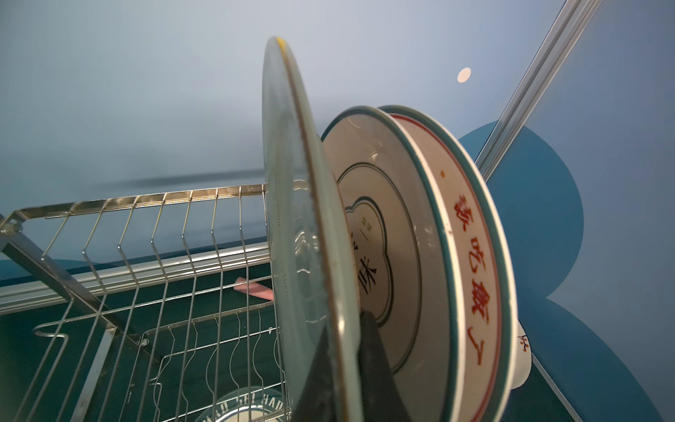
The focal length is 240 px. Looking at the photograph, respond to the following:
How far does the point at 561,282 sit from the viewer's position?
1.597 feet

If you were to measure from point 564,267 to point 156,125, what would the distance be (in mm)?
756

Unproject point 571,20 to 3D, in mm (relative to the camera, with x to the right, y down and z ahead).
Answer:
(405, -281, 411)

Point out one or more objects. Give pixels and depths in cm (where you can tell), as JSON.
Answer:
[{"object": "pale grey-green plate", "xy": [288, 219]}, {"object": "emblem plate", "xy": [376, 226], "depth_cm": 14.9}, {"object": "dish rack", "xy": [142, 199]}]

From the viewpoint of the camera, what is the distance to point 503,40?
0.418 m

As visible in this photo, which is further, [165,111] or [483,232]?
[165,111]

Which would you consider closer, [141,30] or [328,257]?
[328,257]

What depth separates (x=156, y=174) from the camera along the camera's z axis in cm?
36.8

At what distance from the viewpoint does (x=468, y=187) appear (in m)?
0.099

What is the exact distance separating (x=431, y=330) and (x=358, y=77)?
0.354 m

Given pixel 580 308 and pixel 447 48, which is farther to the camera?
pixel 580 308

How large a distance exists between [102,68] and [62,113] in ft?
0.255

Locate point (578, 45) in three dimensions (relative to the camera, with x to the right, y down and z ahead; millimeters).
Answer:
(423, -244, 419)

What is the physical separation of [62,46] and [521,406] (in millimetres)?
828

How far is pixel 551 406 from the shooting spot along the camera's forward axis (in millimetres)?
441

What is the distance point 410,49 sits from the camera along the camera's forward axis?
0.373 metres

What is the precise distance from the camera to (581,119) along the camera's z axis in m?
0.426

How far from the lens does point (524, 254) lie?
21.58 inches
